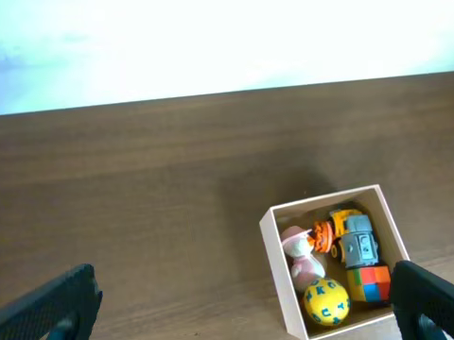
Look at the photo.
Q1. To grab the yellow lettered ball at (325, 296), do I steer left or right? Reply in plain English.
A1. The lateral correction needed for the yellow lettered ball at (325, 296) is to the right.

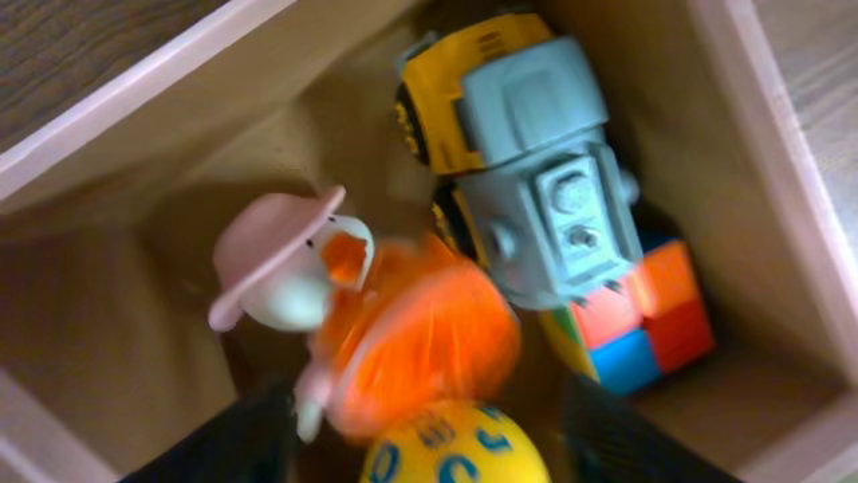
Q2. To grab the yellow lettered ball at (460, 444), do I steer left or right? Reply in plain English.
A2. The lateral correction needed for the yellow lettered ball at (460, 444) is to the right.

